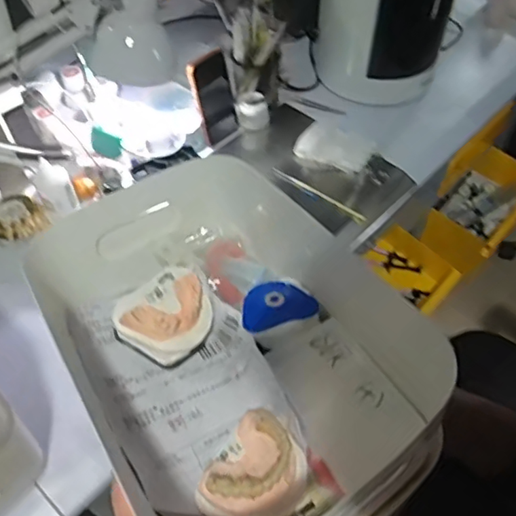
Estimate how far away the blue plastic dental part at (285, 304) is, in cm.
45.8
